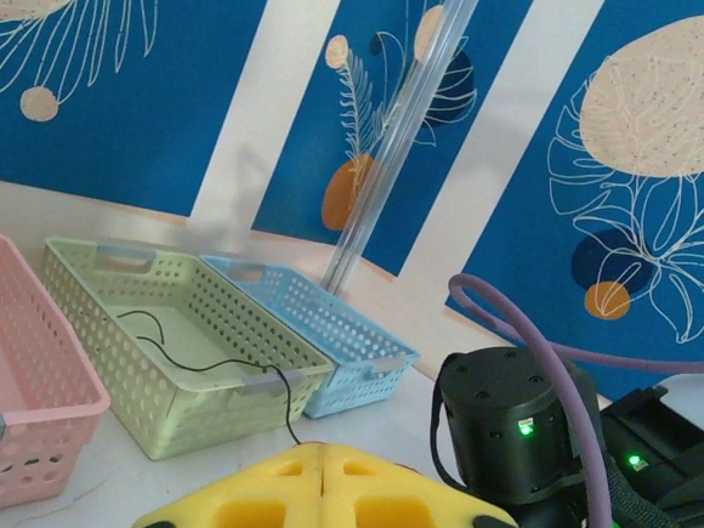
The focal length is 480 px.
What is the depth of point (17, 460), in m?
0.28
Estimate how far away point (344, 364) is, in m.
0.52
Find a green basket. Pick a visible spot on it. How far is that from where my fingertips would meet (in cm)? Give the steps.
Where the fingertips would meet: at (324, 468), depth ~ 9.4 cm
Green basket: at (188, 407), depth ~ 38.3 cm
Forward = object depth - fingertip depth = 38.3 - 9.4 = 28.9 cm
Right of the fingertips ~ -10.4 cm
Down from the fingertips ~ 5.9 cm
Straight-line distance = sqrt(forward**2 + right**2 + down**2) = sqrt(28.9**2 + (-10.4)**2 + 5.9**2) = 31.3 cm
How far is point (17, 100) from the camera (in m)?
0.47
